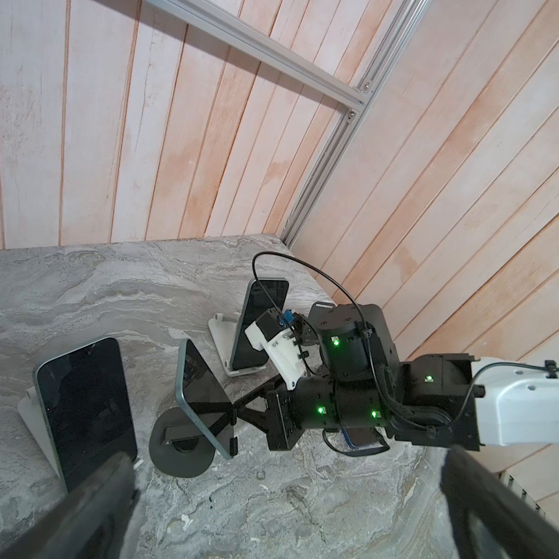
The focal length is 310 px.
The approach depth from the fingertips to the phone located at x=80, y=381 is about 16.2cm.
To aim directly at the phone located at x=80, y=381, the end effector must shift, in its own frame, down.
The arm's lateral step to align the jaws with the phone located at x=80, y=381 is 18.8cm left.
